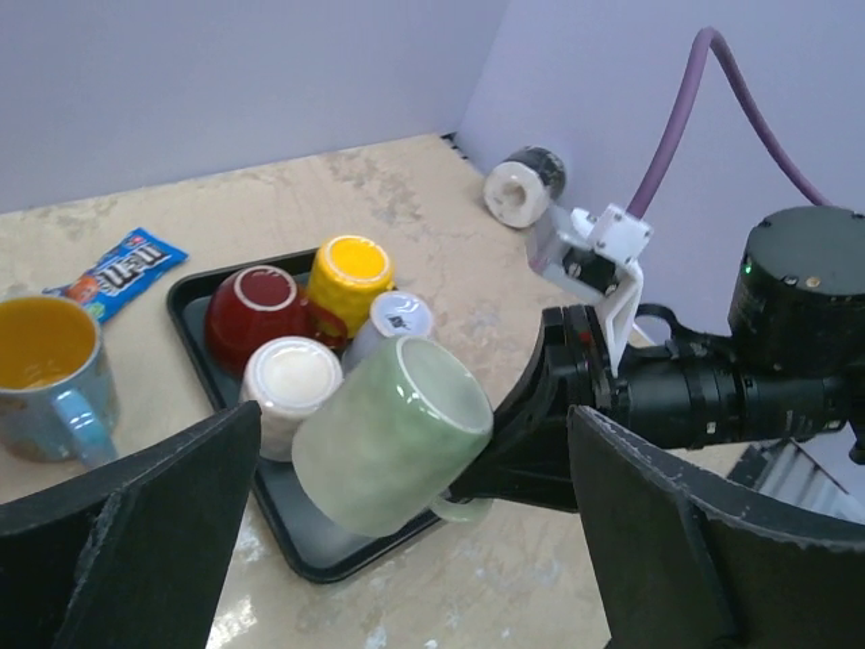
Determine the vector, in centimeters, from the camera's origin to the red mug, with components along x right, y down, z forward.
(-16.7, -2.2, 48.7)
